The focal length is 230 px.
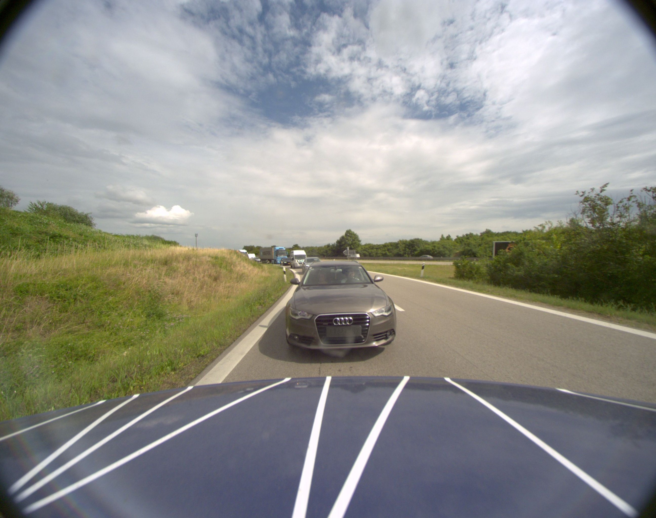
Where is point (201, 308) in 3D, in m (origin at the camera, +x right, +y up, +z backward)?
(-5.11, -1.86, -9.23)

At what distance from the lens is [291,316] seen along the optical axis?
3583 millimetres

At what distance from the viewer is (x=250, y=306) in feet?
24.4

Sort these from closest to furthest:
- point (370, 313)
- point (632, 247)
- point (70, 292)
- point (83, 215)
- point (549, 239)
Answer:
point (370, 313) < point (70, 292) < point (632, 247) < point (549, 239) < point (83, 215)

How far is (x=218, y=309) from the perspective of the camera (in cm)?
926

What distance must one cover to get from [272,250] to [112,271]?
4620 centimetres

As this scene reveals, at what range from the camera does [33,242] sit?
12453 mm

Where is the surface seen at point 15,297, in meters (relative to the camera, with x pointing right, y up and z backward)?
(-6.92, -0.79, -5.08)

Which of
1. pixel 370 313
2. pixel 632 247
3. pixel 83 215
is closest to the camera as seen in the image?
pixel 370 313

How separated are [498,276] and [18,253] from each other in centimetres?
2694

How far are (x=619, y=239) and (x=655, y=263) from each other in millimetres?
1899

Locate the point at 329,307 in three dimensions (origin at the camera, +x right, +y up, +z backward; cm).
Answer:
(0, -73, -363)

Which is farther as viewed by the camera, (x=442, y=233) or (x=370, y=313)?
(x=442, y=233)

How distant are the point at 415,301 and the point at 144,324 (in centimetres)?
822

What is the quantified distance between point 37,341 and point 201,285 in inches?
276

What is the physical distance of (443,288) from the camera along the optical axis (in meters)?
11.1

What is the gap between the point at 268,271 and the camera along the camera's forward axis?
95.3 feet

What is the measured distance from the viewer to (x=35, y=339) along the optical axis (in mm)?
4438

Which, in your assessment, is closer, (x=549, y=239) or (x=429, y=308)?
(x=429, y=308)

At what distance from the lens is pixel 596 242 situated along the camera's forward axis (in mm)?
8984

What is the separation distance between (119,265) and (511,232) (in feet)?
302

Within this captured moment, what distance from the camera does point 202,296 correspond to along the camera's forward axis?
34.7 ft

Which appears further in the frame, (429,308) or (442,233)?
(442,233)
